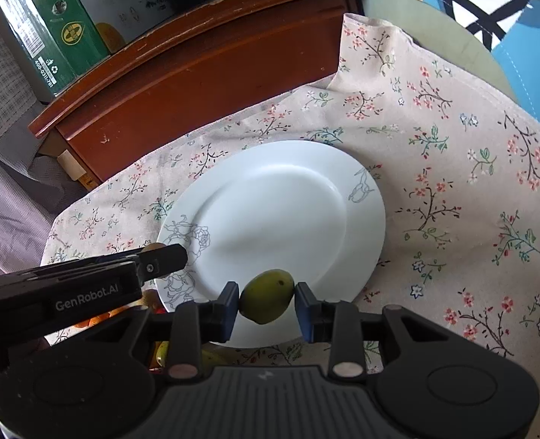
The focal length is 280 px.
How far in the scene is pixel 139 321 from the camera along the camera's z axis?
0.077 metres

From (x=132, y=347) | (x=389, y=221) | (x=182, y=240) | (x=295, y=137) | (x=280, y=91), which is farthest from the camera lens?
(x=280, y=91)

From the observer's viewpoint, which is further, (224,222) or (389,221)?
(224,222)

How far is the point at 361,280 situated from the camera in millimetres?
175

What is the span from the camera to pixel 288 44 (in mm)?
300

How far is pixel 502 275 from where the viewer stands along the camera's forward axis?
5.83 inches

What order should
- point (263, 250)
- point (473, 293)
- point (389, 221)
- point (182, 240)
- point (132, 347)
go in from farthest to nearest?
point (182, 240)
point (263, 250)
point (389, 221)
point (473, 293)
point (132, 347)

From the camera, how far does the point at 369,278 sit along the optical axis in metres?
0.174

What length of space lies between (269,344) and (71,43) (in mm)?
380

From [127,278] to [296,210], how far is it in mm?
157

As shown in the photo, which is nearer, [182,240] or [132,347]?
[132,347]

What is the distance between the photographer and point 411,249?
0.608 feet

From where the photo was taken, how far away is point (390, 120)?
0.901ft

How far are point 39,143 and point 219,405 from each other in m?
0.700

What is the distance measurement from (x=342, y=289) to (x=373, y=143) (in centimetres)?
15.7

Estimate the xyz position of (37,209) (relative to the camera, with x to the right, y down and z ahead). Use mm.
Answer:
(-500, -23, 452)

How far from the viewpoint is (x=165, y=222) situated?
27.3 centimetres

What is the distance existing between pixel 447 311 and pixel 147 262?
0.640 ft

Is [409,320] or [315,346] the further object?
[315,346]

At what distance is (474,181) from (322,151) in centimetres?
14.8

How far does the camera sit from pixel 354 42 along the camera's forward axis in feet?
0.859

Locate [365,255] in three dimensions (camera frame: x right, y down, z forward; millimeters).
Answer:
(66, 25, 186)

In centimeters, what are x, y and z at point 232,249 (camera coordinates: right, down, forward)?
(-3.2, 2.5, 24.0)
